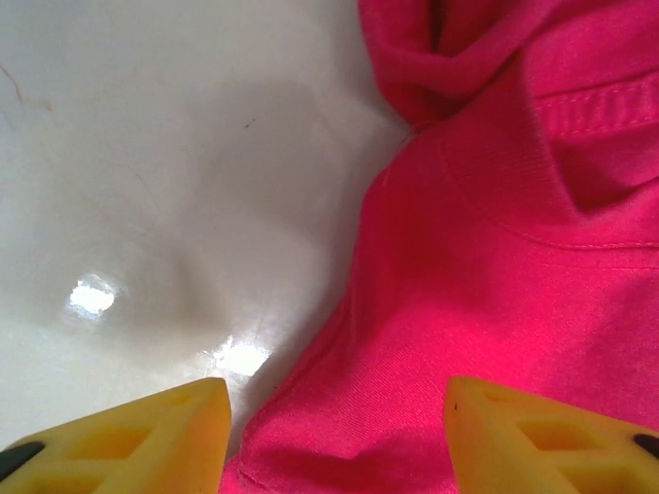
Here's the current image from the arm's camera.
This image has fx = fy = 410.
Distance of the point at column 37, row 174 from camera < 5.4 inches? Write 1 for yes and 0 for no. 1
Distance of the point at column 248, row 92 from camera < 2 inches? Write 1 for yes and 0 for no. 0
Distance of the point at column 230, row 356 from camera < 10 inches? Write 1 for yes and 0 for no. 1
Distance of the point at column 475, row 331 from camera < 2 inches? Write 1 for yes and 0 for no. 0
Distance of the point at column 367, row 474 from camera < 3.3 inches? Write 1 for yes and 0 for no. 0
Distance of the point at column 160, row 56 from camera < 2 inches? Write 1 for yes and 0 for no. 0
